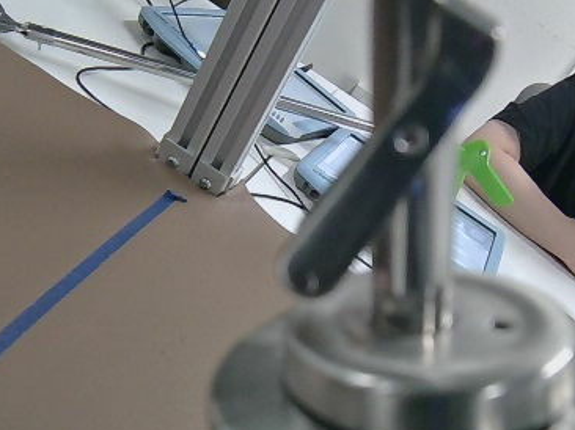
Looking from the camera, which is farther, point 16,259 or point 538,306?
point 16,259

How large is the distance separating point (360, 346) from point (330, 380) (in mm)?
12

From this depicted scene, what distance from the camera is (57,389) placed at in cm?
40.2

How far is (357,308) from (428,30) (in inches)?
2.57

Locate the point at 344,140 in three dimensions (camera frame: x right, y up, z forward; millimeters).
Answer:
(82, 106, 1043)

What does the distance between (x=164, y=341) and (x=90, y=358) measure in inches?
2.10

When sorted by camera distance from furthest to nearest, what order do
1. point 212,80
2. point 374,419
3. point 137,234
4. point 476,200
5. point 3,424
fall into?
1. point 476,200
2. point 212,80
3. point 137,234
4. point 3,424
5. point 374,419

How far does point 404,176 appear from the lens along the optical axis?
145mm

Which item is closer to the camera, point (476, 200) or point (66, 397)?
point (66, 397)

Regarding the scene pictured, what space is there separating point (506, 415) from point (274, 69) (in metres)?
0.454

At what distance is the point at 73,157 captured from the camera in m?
0.577

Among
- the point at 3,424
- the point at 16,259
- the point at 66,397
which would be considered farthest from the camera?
the point at 16,259

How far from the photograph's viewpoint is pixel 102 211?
1.780 ft

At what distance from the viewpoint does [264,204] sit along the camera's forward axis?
2.827 ft

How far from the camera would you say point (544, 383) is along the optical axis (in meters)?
0.139

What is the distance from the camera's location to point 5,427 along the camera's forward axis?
37.0 cm

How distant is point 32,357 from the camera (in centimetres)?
41.2

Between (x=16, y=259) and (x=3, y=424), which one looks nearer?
(x=3, y=424)

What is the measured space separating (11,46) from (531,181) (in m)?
0.796

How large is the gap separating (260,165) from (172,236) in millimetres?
375

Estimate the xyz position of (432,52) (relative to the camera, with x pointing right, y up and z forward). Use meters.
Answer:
(0.028, 0.031, 0.141)

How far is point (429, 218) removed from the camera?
0.496 ft

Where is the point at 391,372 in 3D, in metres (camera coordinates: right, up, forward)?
(0.020, -0.031, 0.139)
